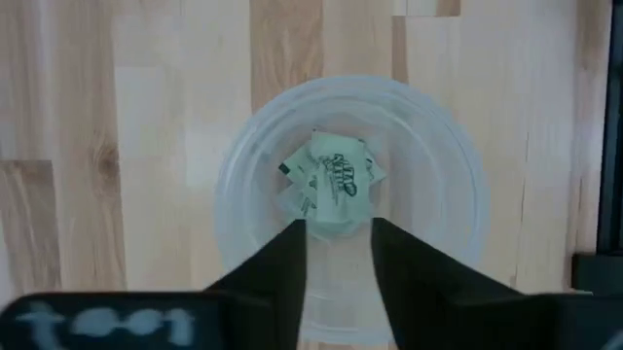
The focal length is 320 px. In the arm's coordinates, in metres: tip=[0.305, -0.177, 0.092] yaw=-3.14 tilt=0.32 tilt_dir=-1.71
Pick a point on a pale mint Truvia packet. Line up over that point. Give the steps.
Pale mint Truvia packet: pixel (332, 169)
Going straight down, the gripper lands at: (327, 209)
Gap right in the picture ≈ 0.003 m
Gap up in the picture ≈ 0.023 m
Picture right, in the arm's axes = (cos(yaw), sin(yaw)) = (cos(-3.14), sin(-3.14)) = (-1.000, -0.002)
Picture up, in the arm's axes = (-sin(yaw), cos(yaw)) = (0.002, -1.000)
Move = gap right * picture right + gap up * picture up = 0.003 * (-1.000, -0.002) + 0.023 * (0.002, -1.000) = (-0.003, -0.023) m
New position = tip + move = (0.305, -0.177) + (-0.003, -0.023) = (0.302, -0.200) m
Length of the move = sqrt((-0.003)^2 + (-0.023)^2) = 0.023 m
Lined up before the move (within 0.02 m)? 0.023 >= 0.02, so no
